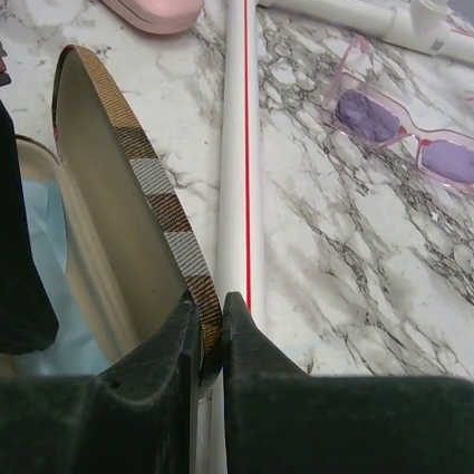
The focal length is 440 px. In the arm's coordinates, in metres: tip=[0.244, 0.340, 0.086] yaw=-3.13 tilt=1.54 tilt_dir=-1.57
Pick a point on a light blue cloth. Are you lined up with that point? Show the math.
Light blue cloth: at (74, 354)
Where the gripper would land if it went straight down: (181, 380)
Error right in the image ≈ -0.047 m
Error up in the image ≈ -0.003 m
Image right, in the arm's axes = (cos(yaw), sin(yaw)) = (cos(-3.13), sin(-3.13)) = (-1.000, -0.012)
Image up, in the arm's axes = (-sin(yaw), cos(yaw)) = (0.012, -1.000)
Move = error right × image right + error up × image up = -0.047 × (-1.000, -0.012) + (-0.003) × (0.012, -1.000) = (0.047, 0.004) m
Target = tip + move = (0.244, 0.340) + (0.047, 0.004) = (0.291, 0.344) m
Distance to move = √(0.047² + 0.004²) = 0.047 m
Lined up (within 0.02 m)? 0.047 ≥ 0.02, so no
